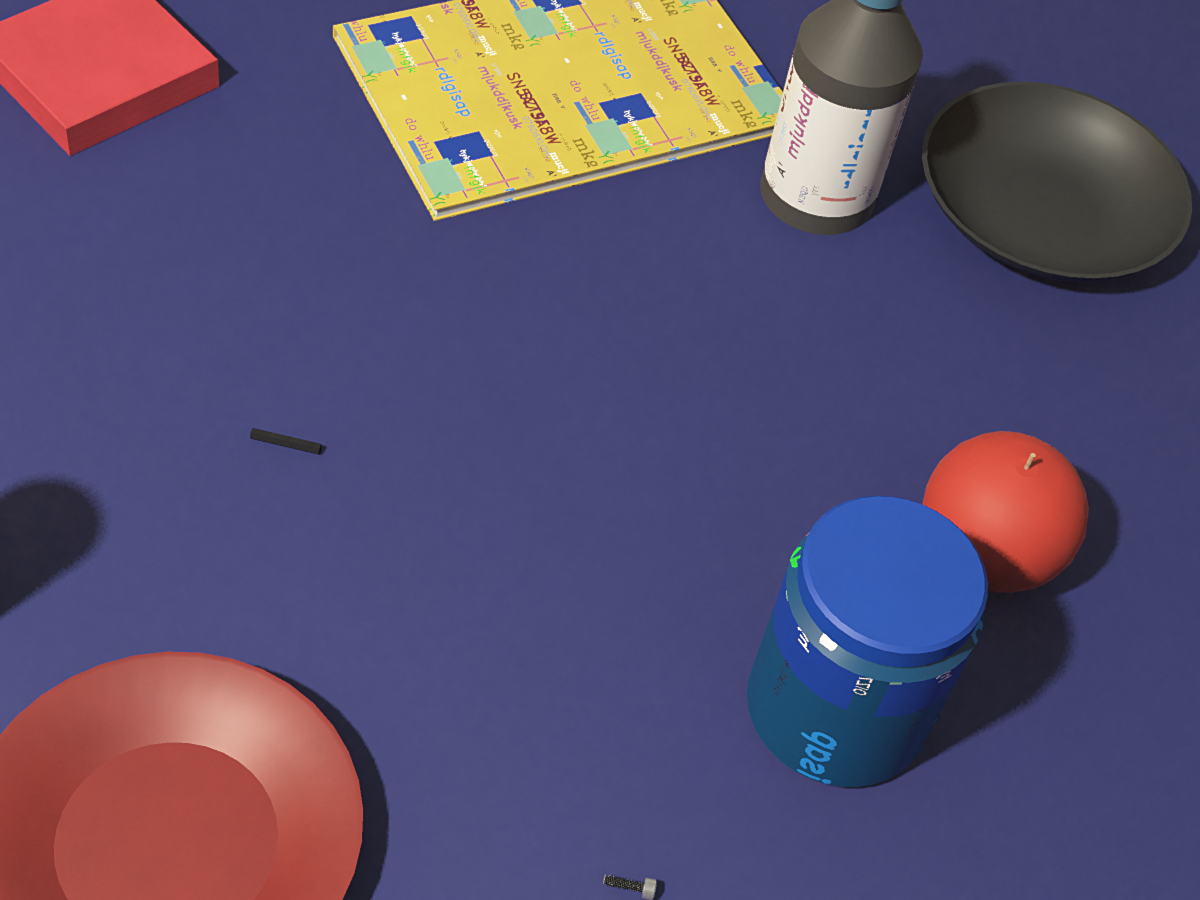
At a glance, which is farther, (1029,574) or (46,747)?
(1029,574)

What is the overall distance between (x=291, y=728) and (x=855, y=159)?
451 mm

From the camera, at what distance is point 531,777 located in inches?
34.24

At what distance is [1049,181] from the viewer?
1.148 m

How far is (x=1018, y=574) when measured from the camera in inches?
36.22

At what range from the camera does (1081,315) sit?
1.089 metres

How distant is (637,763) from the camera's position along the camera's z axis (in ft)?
2.889

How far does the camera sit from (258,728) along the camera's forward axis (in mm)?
856

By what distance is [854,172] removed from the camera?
3.492ft

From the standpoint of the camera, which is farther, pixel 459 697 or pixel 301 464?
pixel 301 464

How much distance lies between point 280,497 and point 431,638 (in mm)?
110

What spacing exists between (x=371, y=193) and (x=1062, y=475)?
42.1cm

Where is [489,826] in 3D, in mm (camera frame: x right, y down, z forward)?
(-50, 169, 852)

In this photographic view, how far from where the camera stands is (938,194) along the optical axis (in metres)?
1.088

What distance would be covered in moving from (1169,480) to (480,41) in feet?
1.584

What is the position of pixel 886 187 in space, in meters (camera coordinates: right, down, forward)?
(0.172, -0.157, 1.134)

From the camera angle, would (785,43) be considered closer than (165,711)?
No
